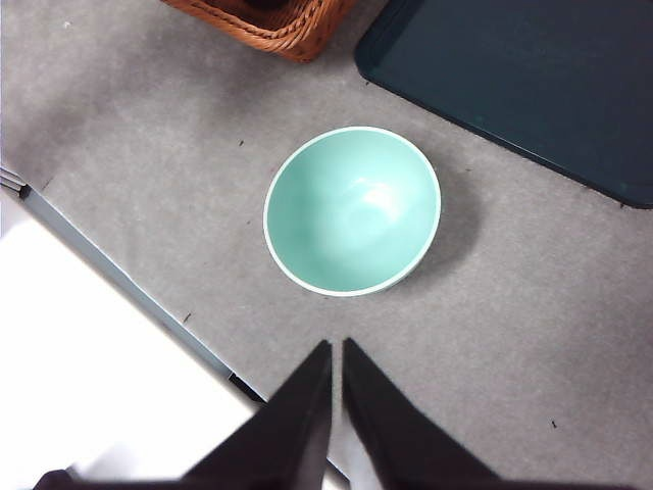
Q: How far is the spot at pixel column 427, row 278 located from the spot at pixel column 465, row 407 in cm? Roughly is fine.
A: approx 9 centimeters
Q: Which is nearer in depth, the spot at pixel column 8, row 195 or the spot at pixel column 427, row 278?
A: It looks like the spot at pixel column 427, row 278 is nearer.
Q: Camera distance of the spot at pixel column 503, row 412 in cm? Roughly is fine.
A: Estimated at 29 centimeters.
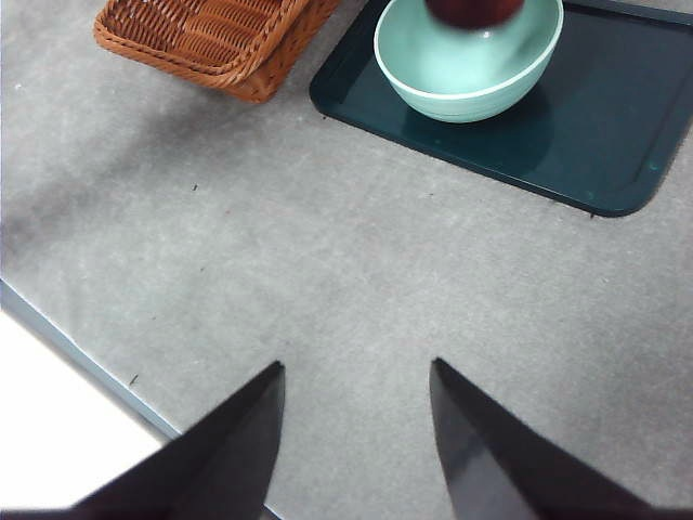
Q: How far is the spot at pixel column 280, row 116 located from the spot at pixel column 42, row 20 in cm? Roughly is fine.
A: approx 39 centimeters
Q: Which is nearer in depth, the spot at pixel column 122, row 406 or the spot at pixel column 672, row 503?
A: It looks like the spot at pixel column 672, row 503 is nearer.
Q: Camera distance of the spot at pixel column 42, row 20 in cm? Roughly is fine.
A: Estimated at 58 centimeters.
